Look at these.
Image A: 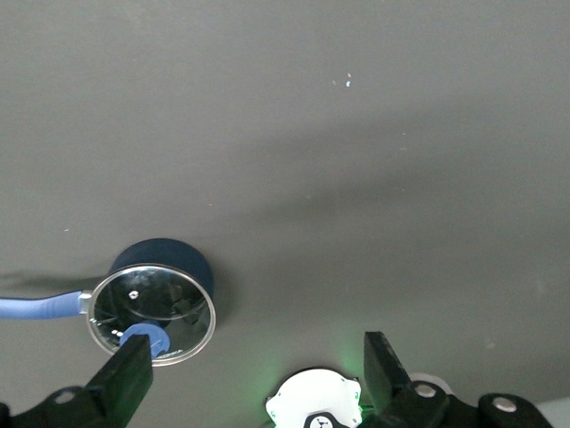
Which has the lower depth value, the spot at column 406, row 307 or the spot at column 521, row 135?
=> the spot at column 521, row 135
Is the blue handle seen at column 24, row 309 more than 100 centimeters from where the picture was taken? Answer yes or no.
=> no
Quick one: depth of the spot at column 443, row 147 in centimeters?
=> 54.1 centimeters
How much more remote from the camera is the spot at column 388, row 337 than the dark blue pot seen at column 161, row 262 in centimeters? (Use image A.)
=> 18.6 centimeters
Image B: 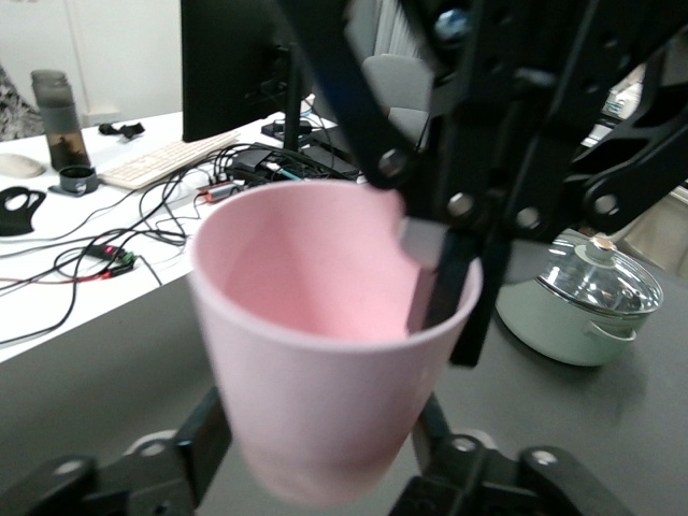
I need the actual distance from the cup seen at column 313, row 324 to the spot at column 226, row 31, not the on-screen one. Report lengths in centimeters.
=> 82.1 centimeters
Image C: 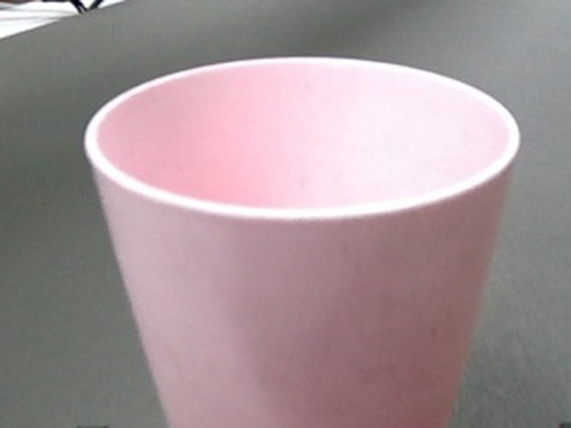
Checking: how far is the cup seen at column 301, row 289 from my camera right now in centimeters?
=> 11.2 centimeters
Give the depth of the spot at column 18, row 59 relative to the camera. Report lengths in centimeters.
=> 45.9 centimeters
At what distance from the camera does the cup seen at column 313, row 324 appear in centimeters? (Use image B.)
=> 16.0 centimeters
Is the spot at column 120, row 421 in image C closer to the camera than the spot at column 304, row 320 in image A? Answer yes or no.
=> yes
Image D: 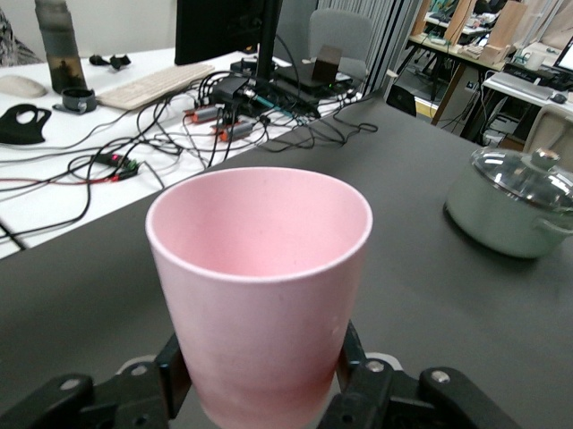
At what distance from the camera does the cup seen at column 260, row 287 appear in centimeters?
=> 8.2 centimeters
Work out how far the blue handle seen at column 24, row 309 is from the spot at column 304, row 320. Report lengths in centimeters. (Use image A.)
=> 42.0 centimeters
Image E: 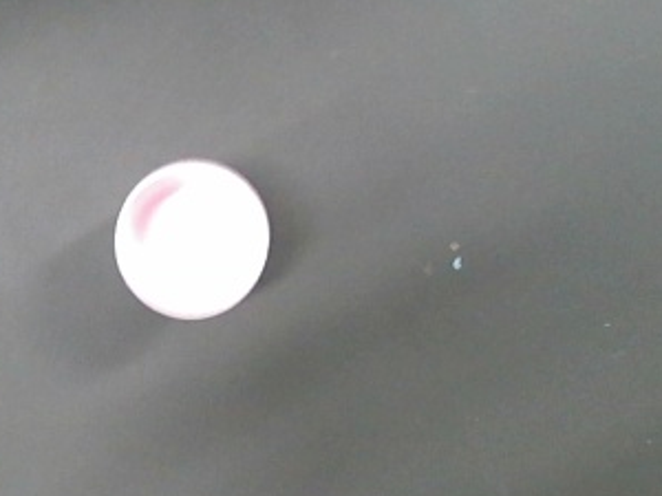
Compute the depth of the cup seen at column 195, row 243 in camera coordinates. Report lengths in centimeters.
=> 44.3 centimeters
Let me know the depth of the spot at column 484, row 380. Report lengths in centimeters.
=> 55.6 centimeters
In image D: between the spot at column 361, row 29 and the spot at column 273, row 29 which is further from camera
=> the spot at column 361, row 29
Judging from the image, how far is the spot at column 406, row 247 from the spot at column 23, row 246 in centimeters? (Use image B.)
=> 86.4 centimeters
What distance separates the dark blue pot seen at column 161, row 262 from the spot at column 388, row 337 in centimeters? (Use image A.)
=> 43.9 centimeters
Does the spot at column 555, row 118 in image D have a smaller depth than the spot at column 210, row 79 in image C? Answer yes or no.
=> no
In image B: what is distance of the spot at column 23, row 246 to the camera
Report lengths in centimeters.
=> 74.3 centimeters
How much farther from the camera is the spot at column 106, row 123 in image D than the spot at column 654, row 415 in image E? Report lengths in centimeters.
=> 23.9 centimeters
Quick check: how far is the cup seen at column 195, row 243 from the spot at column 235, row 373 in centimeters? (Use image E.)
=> 10.8 centimeters
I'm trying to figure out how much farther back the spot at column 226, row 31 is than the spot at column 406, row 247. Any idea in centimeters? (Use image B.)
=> 67.2 centimeters
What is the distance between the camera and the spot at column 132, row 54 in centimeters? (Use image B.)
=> 209.9 centimeters
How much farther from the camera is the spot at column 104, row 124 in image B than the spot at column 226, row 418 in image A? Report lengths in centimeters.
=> 43.9 centimeters
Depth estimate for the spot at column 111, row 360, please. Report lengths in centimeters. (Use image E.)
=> 49.6 centimeters
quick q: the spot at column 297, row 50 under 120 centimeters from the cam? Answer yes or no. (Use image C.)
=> yes
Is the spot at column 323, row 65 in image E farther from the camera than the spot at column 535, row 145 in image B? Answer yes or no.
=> yes
